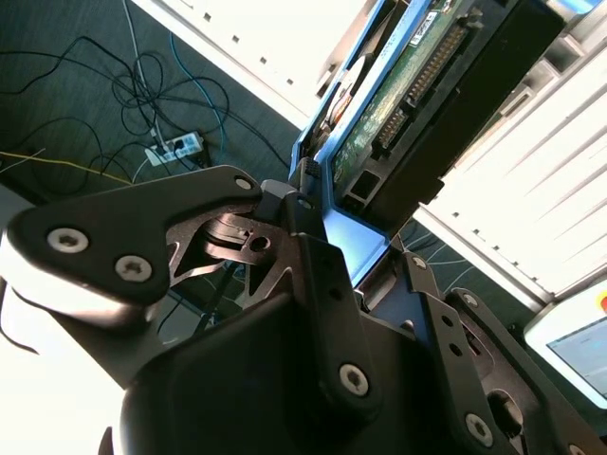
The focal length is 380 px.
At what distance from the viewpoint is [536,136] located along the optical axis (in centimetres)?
44.0

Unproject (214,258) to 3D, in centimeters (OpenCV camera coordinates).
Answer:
(-2.7, 1.0, 11.7)

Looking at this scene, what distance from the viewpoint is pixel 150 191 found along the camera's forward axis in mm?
90

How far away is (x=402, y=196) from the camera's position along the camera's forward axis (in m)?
0.132

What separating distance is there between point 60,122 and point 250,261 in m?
1.666

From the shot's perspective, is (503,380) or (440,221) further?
(440,221)

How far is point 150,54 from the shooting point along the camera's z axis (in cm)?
127.6

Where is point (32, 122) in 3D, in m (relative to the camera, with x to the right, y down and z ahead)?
(-1.064, -0.403, 1.462)

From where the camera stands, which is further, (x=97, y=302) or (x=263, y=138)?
(x=263, y=138)

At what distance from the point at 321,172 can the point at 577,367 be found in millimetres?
626

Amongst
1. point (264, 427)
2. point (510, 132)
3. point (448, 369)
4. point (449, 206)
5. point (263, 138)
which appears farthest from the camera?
point (263, 138)

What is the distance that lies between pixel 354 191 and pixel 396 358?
6.5 centimetres

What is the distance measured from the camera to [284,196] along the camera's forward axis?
128 millimetres

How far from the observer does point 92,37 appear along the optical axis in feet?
4.170

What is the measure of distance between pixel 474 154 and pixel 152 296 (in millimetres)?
474

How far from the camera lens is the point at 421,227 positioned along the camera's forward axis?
4.801 feet

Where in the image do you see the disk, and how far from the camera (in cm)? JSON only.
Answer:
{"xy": [407, 89], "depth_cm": 12.1}

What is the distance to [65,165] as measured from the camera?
5.057ft
